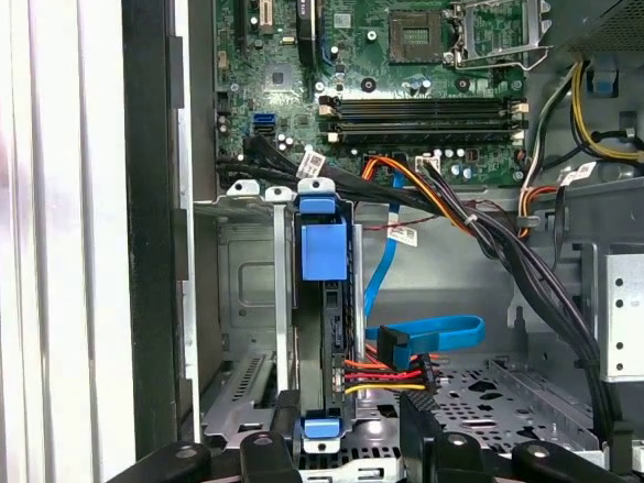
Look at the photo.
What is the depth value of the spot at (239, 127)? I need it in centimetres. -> 34.3 cm
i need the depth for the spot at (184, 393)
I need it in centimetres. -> 19.6 cm
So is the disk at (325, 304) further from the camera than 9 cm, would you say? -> yes
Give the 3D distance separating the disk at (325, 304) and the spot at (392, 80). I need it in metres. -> 0.214 m
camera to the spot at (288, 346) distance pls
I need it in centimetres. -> 21.2 cm
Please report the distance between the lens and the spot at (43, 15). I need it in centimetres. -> 36.0 cm
